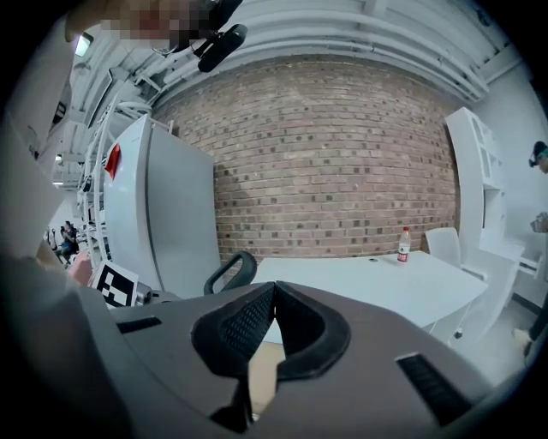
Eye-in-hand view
I want to know how far pixel (256, 320) is from the camera. A rough figure will do.
Answer: The distance between the lens and pixel (256, 320) is 3 inches.
Which is nearer to the camera, would you say: pixel (193, 253) or pixel (262, 313)?
Answer: Out of pixel (193, 253) and pixel (262, 313), closest to the camera is pixel (262, 313).
What depth does the camera see pixel (196, 135) at? A rough figure will do.
Answer: Pixel (196, 135) appears at a camera distance of 37 inches.
I need to know if pixel (300, 160) is closer than 50 inches to the camera. Yes or no?
Answer: Yes.
What's the range from the camera to pixel (324, 249)? A rough figure will do.
Answer: The z-distance from the camera to pixel (324, 249) is 33 inches.
What distance is there between pixel (324, 249) and pixel (307, 125)? A rough figure will do.
Answer: Taking depth into account, pixel (324, 249) and pixel (307, 125) are 34 inches apart.
